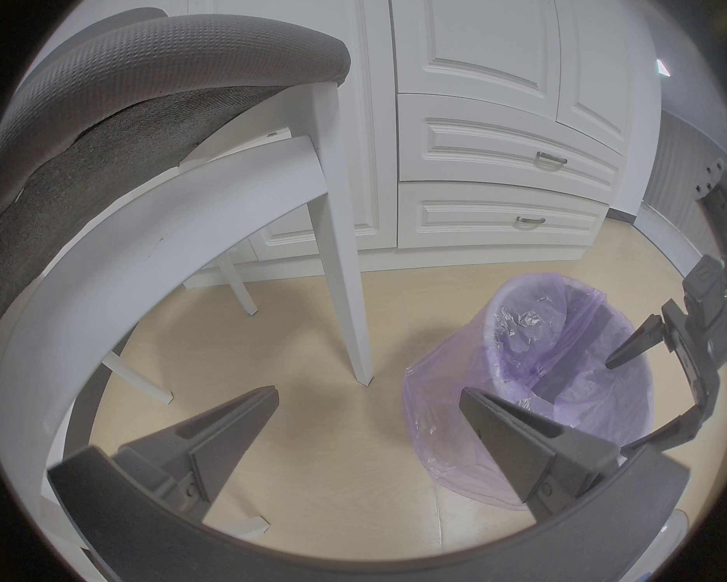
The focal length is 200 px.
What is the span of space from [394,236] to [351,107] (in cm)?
31.2

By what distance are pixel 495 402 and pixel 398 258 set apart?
52.7 centimetres

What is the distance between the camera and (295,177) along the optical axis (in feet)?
0.327

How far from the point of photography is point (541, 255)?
0.555 m

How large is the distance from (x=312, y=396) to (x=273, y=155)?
0.386 metres

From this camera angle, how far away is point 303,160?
0.100 m

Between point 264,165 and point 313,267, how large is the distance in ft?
1.709

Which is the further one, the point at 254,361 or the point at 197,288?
the point at 197,288

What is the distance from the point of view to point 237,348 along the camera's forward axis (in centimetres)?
44.5

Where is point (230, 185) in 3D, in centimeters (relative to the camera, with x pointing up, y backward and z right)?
(4.4, -6.9, -5.5)

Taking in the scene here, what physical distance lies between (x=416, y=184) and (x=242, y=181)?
42.9 cm

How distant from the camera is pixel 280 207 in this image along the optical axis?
9.9 cm

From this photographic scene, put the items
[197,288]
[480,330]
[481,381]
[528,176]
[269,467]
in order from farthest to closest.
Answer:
1. [197,288]
2. [528,176]
3. [269,467]
4. [480,330]
5. [481,381]

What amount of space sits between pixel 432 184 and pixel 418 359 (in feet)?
1.271

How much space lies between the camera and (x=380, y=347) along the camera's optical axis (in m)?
0.423

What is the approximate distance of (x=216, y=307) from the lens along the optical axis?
1.828 feet

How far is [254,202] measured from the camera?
83 mm

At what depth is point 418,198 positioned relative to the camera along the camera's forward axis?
440 millimetres

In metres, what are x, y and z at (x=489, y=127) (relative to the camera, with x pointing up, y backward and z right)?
(0.348, -0.308, 0.265)

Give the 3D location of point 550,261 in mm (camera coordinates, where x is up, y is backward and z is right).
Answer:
(110, -571, 691)

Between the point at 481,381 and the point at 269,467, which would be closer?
the point at 481,381

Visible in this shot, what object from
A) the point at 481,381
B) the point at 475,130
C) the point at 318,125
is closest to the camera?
the point at 318,125

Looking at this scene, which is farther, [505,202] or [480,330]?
[505,202]
